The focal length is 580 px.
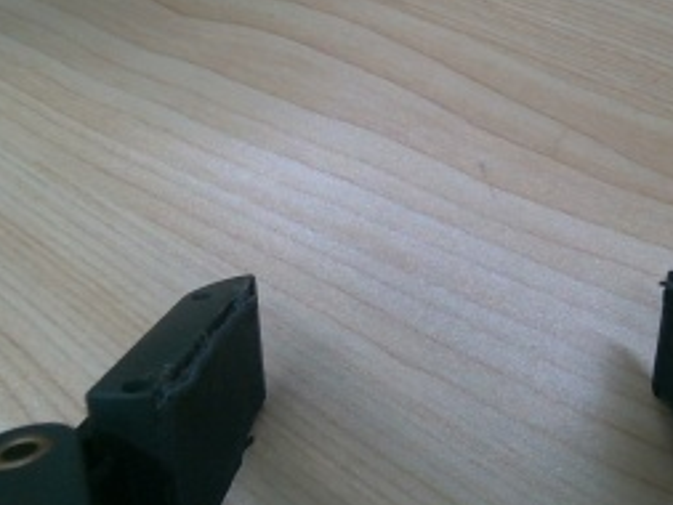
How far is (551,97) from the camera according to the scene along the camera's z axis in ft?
0.44

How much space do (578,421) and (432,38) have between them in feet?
0.34

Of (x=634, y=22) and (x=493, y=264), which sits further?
(x=634, y=22)

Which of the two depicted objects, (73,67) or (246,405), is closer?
(246,405)

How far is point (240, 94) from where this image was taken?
0.478ft

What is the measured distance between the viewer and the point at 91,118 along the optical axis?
147 mm

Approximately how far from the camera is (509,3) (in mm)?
154

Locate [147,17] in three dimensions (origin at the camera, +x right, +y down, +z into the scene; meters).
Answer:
(-0.050, -0.063, 0.165)

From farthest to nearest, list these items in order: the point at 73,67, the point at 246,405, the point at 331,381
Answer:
the point at 73,67, the point at 331,381, the point at 246,405

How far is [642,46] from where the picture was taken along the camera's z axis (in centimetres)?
14.1

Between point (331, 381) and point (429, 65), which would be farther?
point (429, 65)

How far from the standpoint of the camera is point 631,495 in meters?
0.09

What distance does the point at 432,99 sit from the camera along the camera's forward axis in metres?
0.14

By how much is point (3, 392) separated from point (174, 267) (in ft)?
0.12

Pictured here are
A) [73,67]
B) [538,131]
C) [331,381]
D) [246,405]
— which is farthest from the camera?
[73,67]

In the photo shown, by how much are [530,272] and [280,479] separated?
6.0 centimetres

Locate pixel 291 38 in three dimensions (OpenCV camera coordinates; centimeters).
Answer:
(-1.1, -5.6, 15.5)

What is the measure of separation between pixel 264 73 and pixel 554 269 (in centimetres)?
8.6

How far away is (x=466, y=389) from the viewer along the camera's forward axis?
10.1 cm

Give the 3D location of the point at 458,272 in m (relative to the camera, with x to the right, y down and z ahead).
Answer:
(0.025, 0.004, 0.113)

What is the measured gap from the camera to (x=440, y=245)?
117 millimetres

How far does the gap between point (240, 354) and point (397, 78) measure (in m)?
0.09
